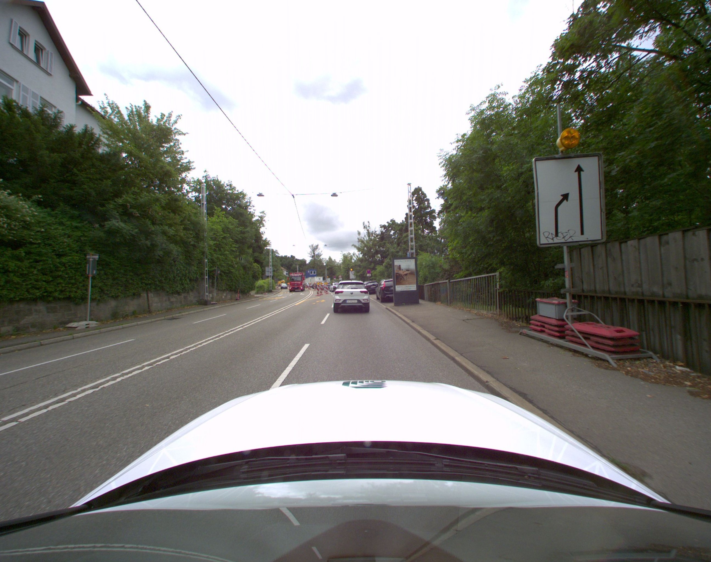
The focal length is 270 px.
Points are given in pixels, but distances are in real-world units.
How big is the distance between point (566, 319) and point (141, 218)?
1884 cm

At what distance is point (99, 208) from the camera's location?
11396 millimetres

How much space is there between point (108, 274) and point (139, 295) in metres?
2.38

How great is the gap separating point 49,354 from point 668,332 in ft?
42.3

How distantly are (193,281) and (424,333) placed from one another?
1854cm

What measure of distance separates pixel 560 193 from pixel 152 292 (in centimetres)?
1896

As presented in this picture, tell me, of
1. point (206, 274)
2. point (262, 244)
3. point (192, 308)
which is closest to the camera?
point (192, 308)

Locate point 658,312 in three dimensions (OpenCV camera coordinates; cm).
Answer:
(450, 49, 402)

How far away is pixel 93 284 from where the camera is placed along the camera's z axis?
11394 mm

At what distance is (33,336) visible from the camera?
9.08 metres

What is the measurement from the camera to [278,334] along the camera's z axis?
25.8 ft

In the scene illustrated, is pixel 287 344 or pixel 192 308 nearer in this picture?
pixel 287 344

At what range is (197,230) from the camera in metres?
18.1

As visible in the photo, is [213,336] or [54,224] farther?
[54,224]

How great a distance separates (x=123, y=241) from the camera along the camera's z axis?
40.1 feet

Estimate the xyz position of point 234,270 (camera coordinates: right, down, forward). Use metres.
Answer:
(-12.34, -0.85, 26.05)

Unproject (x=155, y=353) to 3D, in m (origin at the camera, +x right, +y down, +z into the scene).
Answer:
(-4.70, 1.68, 6.11)

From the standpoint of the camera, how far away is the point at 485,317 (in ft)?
28.1

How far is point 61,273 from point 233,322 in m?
6.58

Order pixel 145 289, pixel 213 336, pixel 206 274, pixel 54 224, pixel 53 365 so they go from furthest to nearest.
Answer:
pixel 206 274, pixel 145 289, pixel 54 224, pixel 213 336, pixel 53 365

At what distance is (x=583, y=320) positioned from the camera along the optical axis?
521 centimetres

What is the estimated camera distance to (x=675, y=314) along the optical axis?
3758mm

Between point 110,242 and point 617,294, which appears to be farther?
point 110,242
